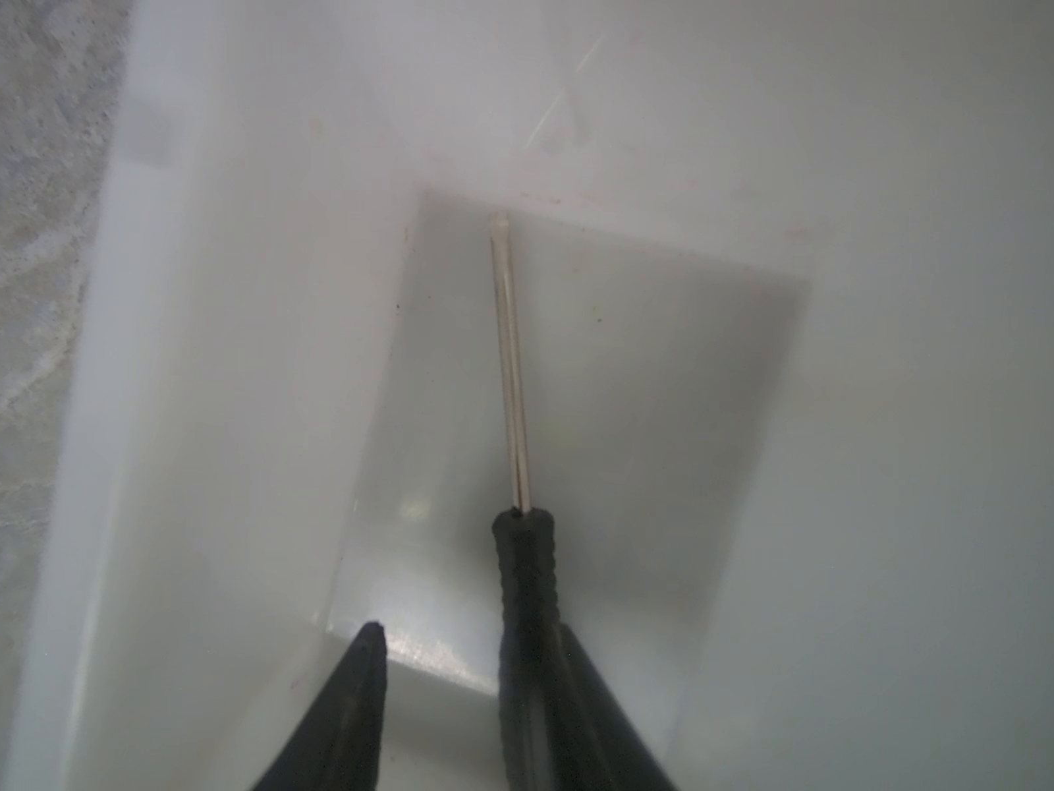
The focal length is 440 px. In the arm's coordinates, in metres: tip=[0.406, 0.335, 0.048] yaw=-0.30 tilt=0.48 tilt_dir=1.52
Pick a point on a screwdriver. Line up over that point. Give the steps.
Screwdriver: pixel (526, 569)
Where the gripper would land: (495, 588)
Offset right in the image ≈ 0.009 m
Offset up in the image ≈ 0.012 m
Image right, in the arm's axes = (cos(yaw), sin(yaw)) = (cos(-0.30), sin(-0.30)) = (0.955, -0.296)
Image up, in the arm's axes = (-sin(yaw), cos(yaw)) = (0.296, 0.955)
Move = offset right * image right + offset up * image up = 0.009 * (0.955, -0.296) + 0.012 * (0.296, 0.955) = (0.012, 0.009) m
Target = tip + move = (0.406, 0.335) + (0.012, 0.009) = (0.418, 0.344) m
Distance to move = sqrt(0.012^2 + 0.009^2) = 0.015 m
Lined up before moving (within 0.02 m)? 0.015 < 0.02, so yes
